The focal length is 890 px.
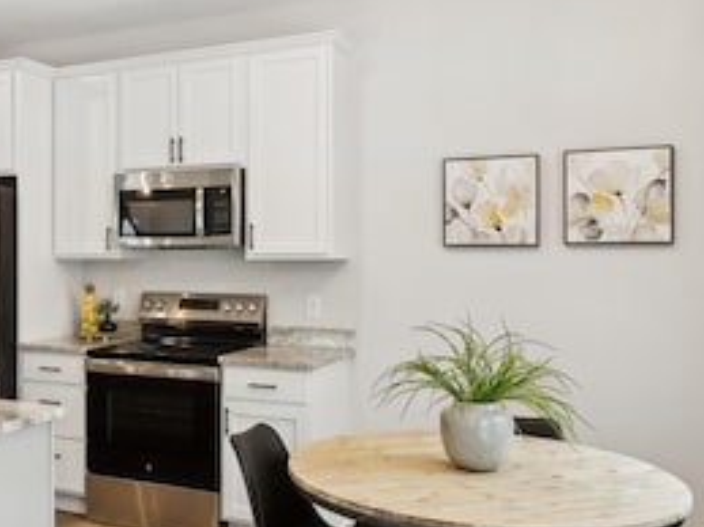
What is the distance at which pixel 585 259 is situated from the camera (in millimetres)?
4217

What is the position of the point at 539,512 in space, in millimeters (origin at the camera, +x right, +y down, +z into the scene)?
(399, 558, 2152)

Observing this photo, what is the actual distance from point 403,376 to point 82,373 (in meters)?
1.59

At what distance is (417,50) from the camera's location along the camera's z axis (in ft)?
14.5

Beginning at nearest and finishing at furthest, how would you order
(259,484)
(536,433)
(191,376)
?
(259,484), (536,433), (191,376)

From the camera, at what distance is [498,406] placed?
2.48 meters

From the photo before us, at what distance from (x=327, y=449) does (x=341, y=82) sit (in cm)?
214

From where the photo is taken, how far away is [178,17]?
4.70m

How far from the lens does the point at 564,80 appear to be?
13.9 feet

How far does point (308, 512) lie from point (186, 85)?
2423 millimetres

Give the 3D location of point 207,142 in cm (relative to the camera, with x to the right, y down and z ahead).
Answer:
(-73, -61, 443)

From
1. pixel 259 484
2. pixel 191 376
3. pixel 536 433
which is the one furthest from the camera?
pixel 191 376

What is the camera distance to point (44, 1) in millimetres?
4236

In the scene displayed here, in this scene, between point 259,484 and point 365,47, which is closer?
point 259,484

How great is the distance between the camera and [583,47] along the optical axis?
4199mm

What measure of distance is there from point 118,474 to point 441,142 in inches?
88.3

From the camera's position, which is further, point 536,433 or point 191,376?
point 191,376

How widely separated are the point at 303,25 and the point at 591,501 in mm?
3036

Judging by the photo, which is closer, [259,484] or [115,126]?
[259,484]

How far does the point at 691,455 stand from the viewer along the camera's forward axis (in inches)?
161

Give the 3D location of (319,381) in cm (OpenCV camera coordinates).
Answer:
(-17, 54, 412)

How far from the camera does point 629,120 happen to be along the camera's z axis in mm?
4154

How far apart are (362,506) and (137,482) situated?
2439 millimetres
